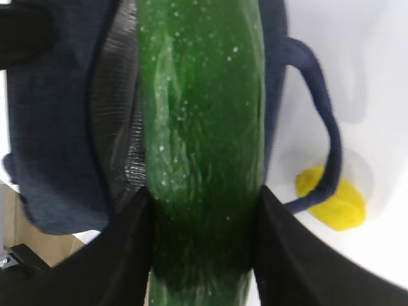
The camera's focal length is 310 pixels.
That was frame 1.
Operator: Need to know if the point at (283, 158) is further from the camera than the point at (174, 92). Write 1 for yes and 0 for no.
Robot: 1
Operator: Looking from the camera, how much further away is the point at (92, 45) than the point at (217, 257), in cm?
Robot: 3.2 centimeters
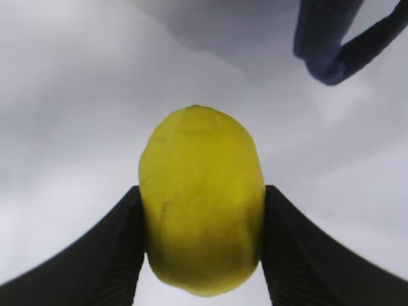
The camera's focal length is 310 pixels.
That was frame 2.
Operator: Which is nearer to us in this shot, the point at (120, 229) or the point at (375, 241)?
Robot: The point at (120, 229)
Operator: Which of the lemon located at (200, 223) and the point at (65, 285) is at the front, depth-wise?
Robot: The point at (65, 285)
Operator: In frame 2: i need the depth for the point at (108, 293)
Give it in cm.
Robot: 7.7 centimeters
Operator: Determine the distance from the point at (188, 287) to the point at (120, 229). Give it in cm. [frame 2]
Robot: 3.5 centimeters
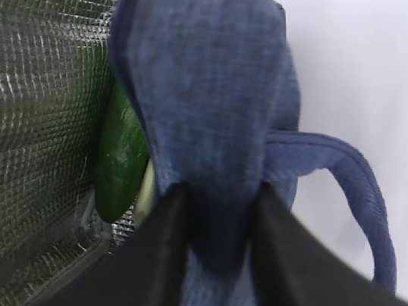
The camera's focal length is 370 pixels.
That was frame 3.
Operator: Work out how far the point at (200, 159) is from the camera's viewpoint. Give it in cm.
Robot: 11.1 centimeters
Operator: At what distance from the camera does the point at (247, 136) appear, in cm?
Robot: 10.8 centimeters
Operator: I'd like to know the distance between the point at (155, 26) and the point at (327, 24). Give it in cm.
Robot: 18.1 centimeters
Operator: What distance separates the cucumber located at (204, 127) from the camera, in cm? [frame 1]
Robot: 9.1 centimeters
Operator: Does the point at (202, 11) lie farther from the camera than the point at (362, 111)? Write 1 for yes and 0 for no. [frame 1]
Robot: 0
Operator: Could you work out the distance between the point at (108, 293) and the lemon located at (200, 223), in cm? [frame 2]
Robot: 3.2 centimeters
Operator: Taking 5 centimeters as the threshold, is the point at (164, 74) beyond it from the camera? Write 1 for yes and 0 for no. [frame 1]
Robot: 1
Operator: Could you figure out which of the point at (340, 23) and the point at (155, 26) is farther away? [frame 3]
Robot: The point at (340, 23)
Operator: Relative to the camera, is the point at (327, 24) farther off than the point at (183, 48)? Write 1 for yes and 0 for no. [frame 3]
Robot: 1
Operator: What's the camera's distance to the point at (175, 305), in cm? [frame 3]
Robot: 10.3 centimeters
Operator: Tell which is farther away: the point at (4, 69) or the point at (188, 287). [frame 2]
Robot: The point at (4, 69)
